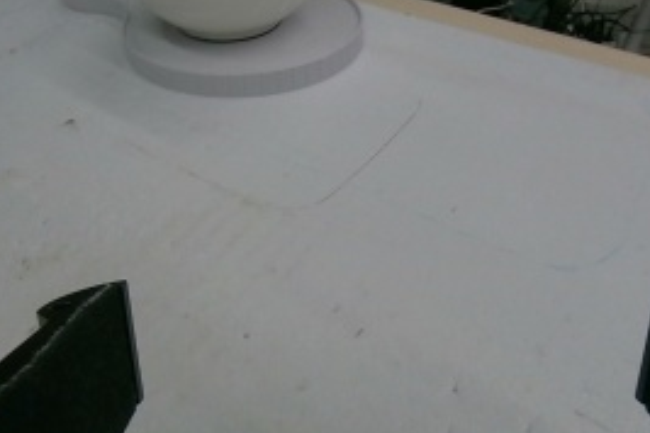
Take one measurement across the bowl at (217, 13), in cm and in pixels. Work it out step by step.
True span ≈ 8.6 cm
Opposite edges: (154, 14), (290, 14)
Span in the image = 290 − 154 = 136 px
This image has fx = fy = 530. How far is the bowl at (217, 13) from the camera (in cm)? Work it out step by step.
Depth = focal length × true span / span in the image = 530 × 8.6 / 136 = 33.5 cm
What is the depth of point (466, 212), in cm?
25.6
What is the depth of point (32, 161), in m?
0.28
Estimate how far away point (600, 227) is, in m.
0.25
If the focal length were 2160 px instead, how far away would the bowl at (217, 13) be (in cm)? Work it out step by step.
Depth = focal length × true span / span in the image = 2160 × 8.6 / 136 = 136.6 cm
